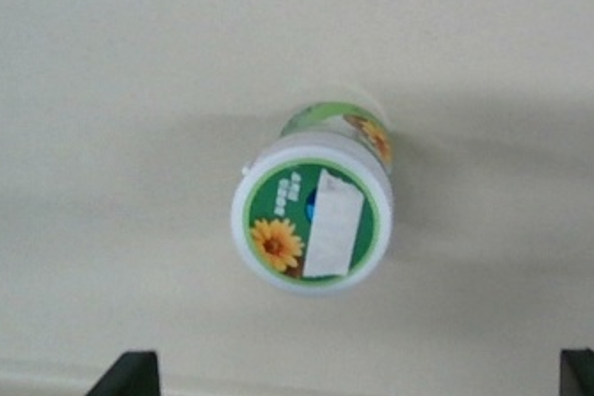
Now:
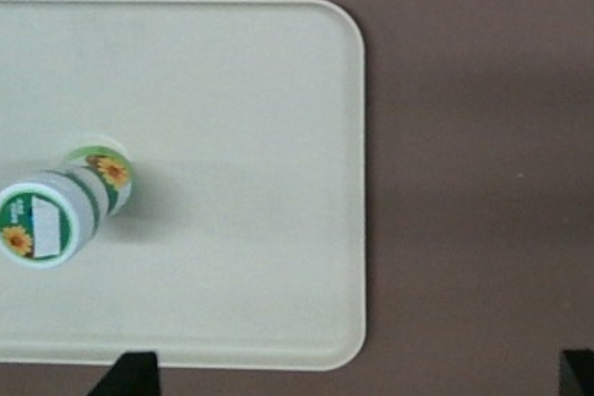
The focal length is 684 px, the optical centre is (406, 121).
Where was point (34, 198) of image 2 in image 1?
[324, 175]
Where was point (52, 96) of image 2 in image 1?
[287, 16]
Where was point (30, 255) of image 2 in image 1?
[295, 272]
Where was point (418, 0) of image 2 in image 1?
out of view
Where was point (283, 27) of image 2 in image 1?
out of view
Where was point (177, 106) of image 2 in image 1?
[483, 52]
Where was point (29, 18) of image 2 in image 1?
out of view
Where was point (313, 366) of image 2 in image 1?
out of view
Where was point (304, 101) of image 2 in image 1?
out of view
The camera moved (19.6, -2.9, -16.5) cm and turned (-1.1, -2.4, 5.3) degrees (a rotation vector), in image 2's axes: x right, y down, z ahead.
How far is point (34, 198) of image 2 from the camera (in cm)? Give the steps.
Same point in image 1: (324, 175)
Lens distortion: small
Corrected for the turn = (324, 175) rotated by (1.1, 2.4, -5.3) degrees = (358, 168)
Disparity in x = 358 − 34 = 324 px
Pixels from centre = 358 − 406 = -48 px
Depth = (focal length × move right − pixels from centre × move ahead) ÷ disparity = (684 × 19.6 − (-48) × (-16.5)) ÷ 324 = (13406.4 − 792) ÷ 324 = 12614.4 ÷ 324 = 38.9 cm
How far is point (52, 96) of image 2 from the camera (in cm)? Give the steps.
Same point in image 1: (287, 16)
Lens distortion: small
Corrected for the turn = (287, 16) rotated by (1.1, 2.4, -5.3) degrees = (306, 13)
Disparity in x = 306 − 52 = 254 px
Pixels from centre = 306 − 406 = -100 px
Depth = (focal length × move right − pixels from centre × move ahead) ÷ disparity = (684 × 19.6 − (-100) × (-16.5)) ÷ 254 = (13406.4 − 1650) ÷ 254 = 11756.4 ÷ 254 = 46.3 cm
